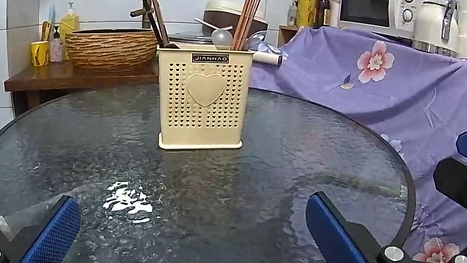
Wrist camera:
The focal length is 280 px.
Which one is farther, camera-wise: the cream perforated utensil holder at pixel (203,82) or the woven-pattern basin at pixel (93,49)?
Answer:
woven-pattern basin
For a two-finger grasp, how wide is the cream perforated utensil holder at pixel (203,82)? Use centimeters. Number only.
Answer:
13.2
